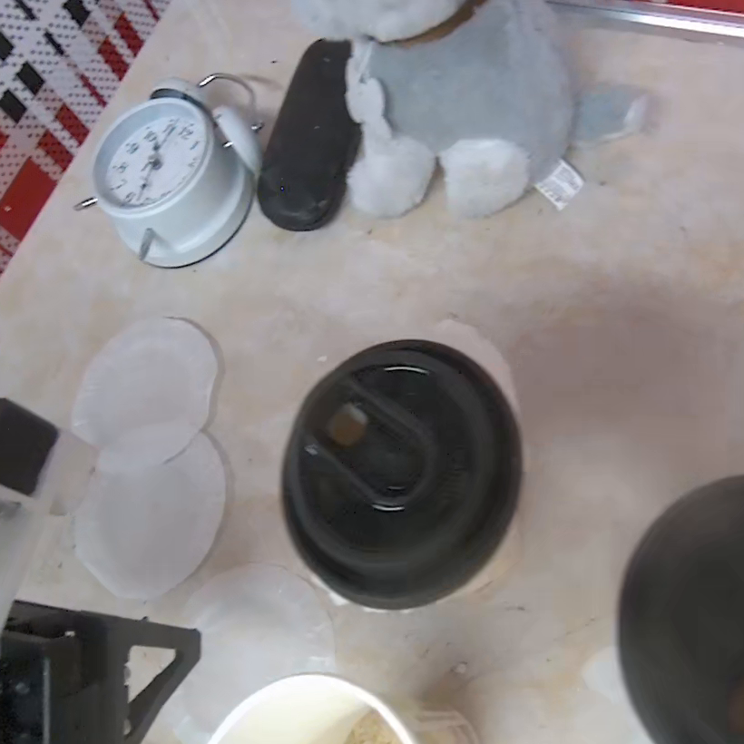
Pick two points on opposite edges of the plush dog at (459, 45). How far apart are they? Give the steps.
Physical size: about 13.3 cm
Opposite edges: (348, 79), (554, 18)
Size in pixels = sqrt((554 - 348)^2 + (79 - 18)^2) = 215 px
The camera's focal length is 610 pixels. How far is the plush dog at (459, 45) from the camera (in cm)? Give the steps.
Depth = focal length * physical size / size in pixels = 610 * 13.3 / 215 = 37.7 cm
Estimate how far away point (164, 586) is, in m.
0.410
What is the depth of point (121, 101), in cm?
56.9
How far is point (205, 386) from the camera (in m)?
0.449
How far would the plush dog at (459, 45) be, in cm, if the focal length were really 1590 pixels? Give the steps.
Depth = focal length * physical size / size in pixels = 1590 * 13.3 / 215 = 98.4 cm
